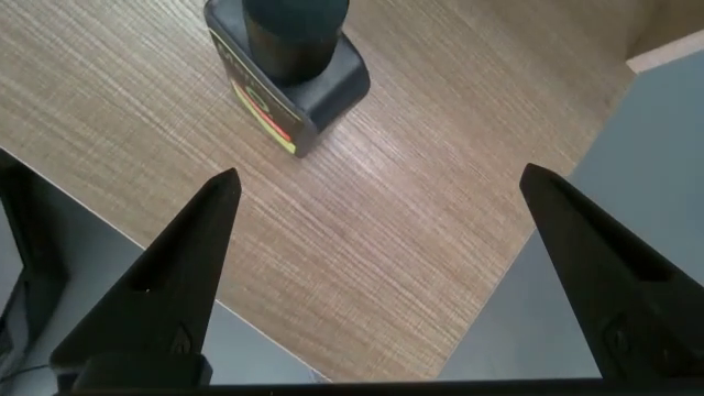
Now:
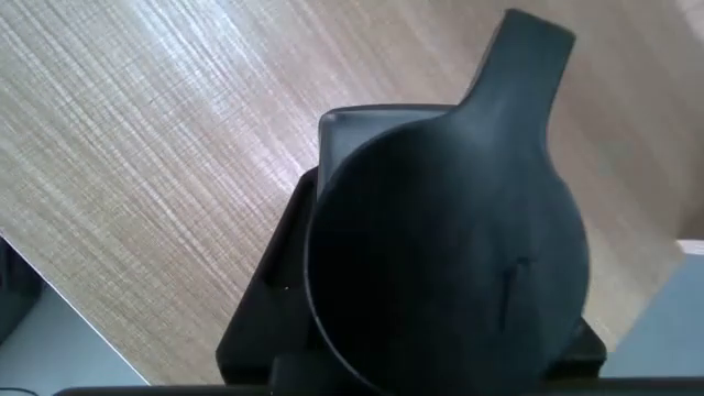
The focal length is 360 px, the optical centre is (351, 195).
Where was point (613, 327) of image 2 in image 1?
[571, 154]
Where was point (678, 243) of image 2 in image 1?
[627, 64]
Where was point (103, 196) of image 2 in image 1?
[54, 84]
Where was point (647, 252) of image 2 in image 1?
[597, 78]
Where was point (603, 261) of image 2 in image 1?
[552, 91]
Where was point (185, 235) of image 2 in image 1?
[138, 111]
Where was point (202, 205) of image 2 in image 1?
[149, 81]
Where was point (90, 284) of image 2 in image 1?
[61, 165]
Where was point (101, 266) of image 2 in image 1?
[67, 148]
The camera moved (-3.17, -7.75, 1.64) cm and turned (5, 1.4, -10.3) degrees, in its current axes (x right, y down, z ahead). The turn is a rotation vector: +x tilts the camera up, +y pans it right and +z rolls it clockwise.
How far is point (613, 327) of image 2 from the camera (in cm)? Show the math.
In image 1: (571, 154)
Lens distortion: small
With the camera's turn undone = (571, 154) rotated by (-5, -1.4, 10.3) degrees = (560, 224)
Shift in y = 224 - 327 = -103 px
Pixels from centre = 224 - 195 = 29 px
Depth = (focal length × move down - pixels from centre × move ahead) / shift = (360 × (-7.75) - 29 × 1.64) / (-103) = (-2790 - 47.56) / (-103) = -2837.56 / (-103) = 27.5 cm
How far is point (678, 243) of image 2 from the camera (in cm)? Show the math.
In image 1: (627, 64)
Lens distortion: small
With the camera's turn undone = (627, 64) rotated by (-5, -1.4, 10.3) degrees = (623, 148)
Shift in y = 148 - 243 = -95 px
Pixels from centre = 148 - 195 = -47 px
Depth = (focal length × move down - pixels from centre × move ahead) / shift = (360 × (-7.75) - (-47) × 1.64) / (-95) = (-2790 - (-77.08)) / (-95) = -2712.92 / (-95) = 28.6 cm
